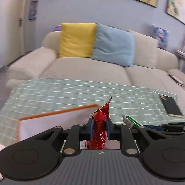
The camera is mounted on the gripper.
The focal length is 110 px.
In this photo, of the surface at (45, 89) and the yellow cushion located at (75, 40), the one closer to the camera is the surface at (45, 89).
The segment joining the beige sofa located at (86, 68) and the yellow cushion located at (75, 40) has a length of thirty-nine centimetres.
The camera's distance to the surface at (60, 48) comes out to one hundred five centimetres.
